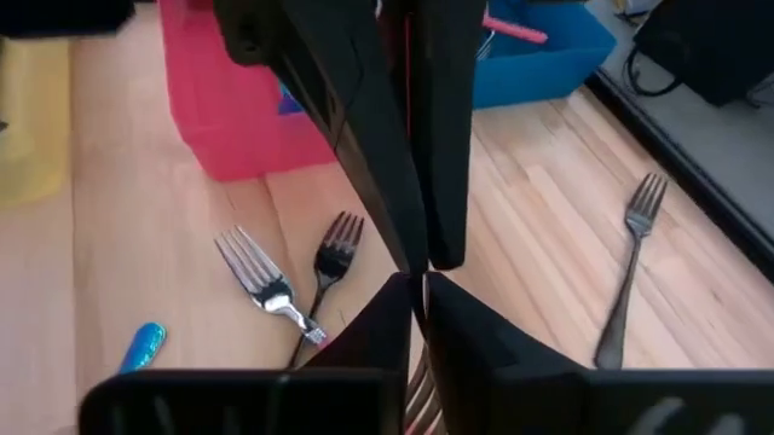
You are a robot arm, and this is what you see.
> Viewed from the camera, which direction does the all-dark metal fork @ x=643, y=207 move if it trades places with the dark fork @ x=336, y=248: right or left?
left
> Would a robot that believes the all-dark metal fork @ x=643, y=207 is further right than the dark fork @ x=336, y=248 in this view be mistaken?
no
